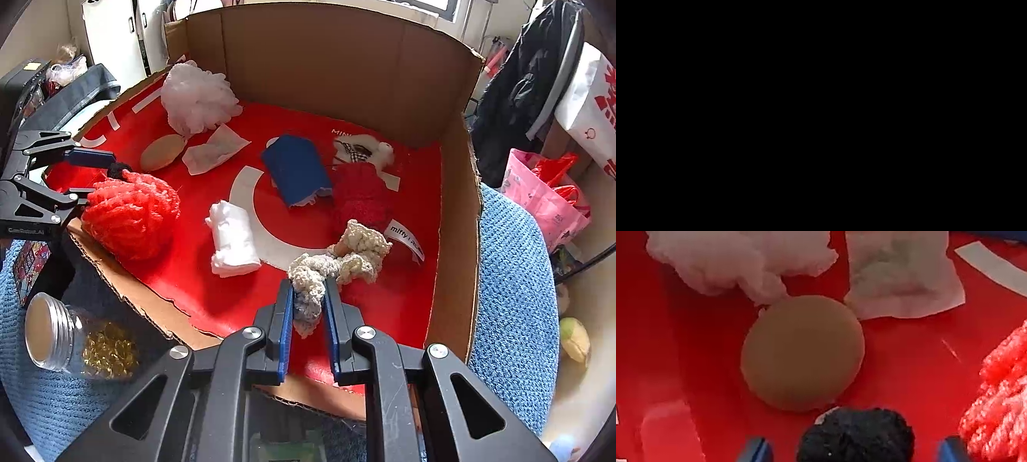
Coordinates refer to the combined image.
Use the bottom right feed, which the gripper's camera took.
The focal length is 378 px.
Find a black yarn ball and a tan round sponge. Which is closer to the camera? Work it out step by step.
Black yarn ball: at (854, 461), depth ≈ 11.4 cm
Tan round sponge: at (801, 353), depth ≈ 16.3 cm
Compare the depths: 11.4 < 16.3
Answer: black yarn ball
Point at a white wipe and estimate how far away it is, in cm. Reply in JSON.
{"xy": [900, 270], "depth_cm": 18.2}
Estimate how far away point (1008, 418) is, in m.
0.098
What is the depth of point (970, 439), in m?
0.106
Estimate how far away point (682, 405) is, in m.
0.143
